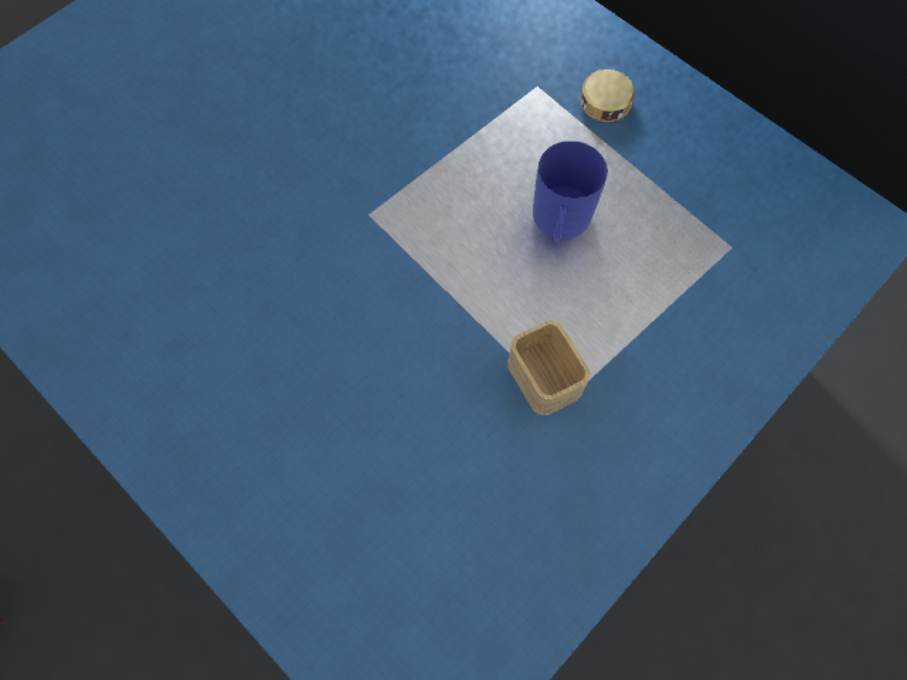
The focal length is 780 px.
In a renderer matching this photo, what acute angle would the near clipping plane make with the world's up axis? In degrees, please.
67
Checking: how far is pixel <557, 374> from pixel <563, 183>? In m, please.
0.31
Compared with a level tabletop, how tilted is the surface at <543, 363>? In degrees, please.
0
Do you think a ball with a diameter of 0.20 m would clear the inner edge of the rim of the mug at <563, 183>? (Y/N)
N
